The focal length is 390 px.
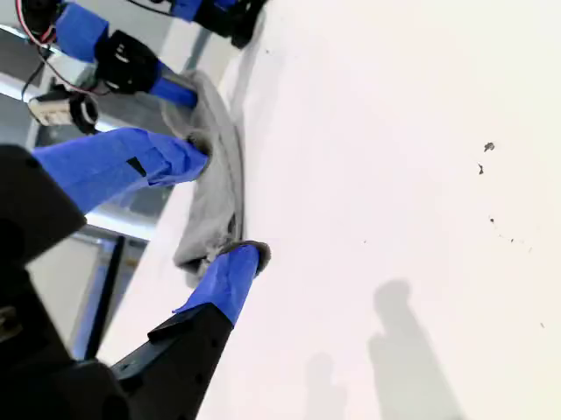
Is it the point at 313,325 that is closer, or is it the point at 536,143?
the point at 536,143

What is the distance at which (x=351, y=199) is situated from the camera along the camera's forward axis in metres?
0.221

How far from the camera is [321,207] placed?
0.247 metres

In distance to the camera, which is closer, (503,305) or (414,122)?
(503,305)

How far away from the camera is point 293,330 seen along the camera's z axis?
22.8cm

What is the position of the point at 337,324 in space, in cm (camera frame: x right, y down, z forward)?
(2.6, 5.7, 19.6)

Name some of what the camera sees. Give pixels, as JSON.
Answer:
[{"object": "towel", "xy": [210, 201]}]

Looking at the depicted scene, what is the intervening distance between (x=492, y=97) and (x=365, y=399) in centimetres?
13.2

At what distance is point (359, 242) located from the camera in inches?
7.93

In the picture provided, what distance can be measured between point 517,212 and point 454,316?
0.042 meters

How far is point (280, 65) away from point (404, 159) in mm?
265

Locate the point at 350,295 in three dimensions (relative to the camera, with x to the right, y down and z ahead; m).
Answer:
(0.033, 0.042, 0.194)

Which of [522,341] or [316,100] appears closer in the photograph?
[522,341]

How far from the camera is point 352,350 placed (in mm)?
180

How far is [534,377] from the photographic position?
0.367 feet

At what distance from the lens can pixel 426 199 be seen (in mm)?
171

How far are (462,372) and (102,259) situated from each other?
201.9cm

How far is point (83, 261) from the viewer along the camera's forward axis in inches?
73.05
